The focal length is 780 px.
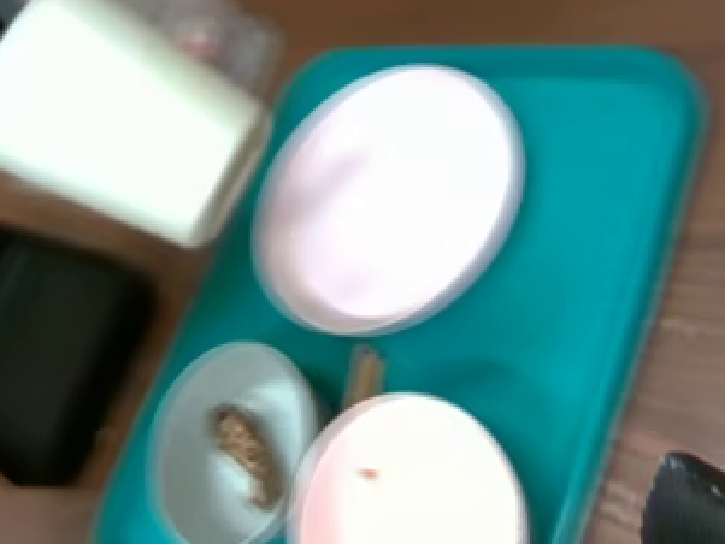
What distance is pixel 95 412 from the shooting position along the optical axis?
584 millimetres

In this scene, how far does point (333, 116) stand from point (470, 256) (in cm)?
16.1

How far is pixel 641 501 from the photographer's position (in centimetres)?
37.5

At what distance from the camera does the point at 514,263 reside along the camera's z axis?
451mm

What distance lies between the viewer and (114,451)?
22.75 inches

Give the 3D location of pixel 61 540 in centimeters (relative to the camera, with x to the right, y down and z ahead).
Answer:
(-22.3, 19.8, 57.4)

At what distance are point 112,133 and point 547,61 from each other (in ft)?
1.029

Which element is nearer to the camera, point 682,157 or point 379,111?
point 682,157

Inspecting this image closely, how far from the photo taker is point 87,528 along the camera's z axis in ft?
1.848

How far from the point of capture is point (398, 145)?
1.717 ft

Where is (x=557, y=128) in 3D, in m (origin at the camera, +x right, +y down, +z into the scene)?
(0.114, -0.085, 0.468)

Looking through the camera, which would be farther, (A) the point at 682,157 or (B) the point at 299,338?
(B) the point at 299,338

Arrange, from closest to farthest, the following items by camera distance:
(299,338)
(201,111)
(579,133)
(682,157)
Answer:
(201,111), (682,157), (579,133), (299,338)

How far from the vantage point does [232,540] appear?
463 millimetres

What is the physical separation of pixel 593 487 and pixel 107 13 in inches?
11.89

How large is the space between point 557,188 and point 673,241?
0.233 feet

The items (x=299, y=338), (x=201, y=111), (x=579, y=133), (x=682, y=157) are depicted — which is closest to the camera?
(x=201, y=111)

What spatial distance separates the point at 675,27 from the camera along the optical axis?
45.2 cm

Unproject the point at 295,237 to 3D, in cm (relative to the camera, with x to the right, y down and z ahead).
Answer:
(-4.7, -2.5, 53.9)

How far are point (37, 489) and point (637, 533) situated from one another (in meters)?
0.449

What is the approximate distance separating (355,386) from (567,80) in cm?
22.3

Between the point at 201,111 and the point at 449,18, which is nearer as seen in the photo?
the point at 201,111

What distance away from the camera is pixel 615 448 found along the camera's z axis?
389mm
